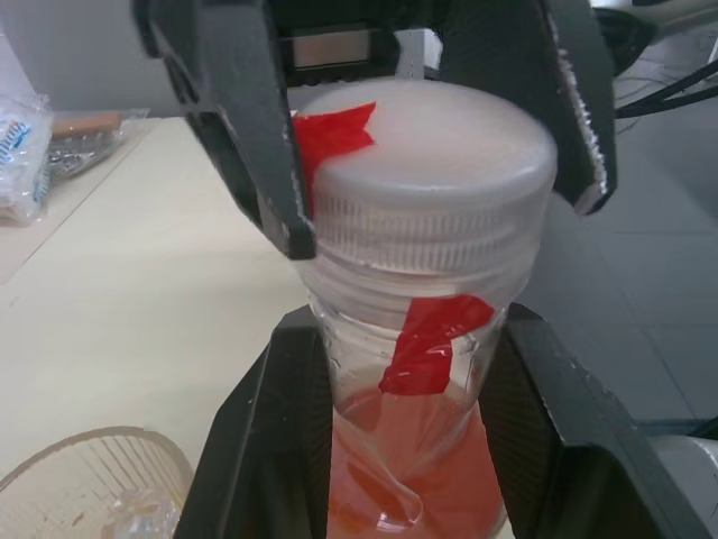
**The spot at (x=452, y=359) to the spot at (x=62, y=252), how far?
A. 20.1 cm B. 43.6 cm**
B

**Could you estimate how far the spot at (x=256, y=370) is from the camera?
A. 4.2 cm B. 6.7 cm**
B

**Depth of the spot at (x=371, y=398) from the viewer?
A. 0.7 cm B. 1.5 cm C. 3.3 cm D. 7.0 cm**
D

**Give the depth of the spot at (x=39, y=259) relative to the camera.
A. 11.7 cm B. 21.3 cm C. 38.8 cm D. 70.5 cm**
C

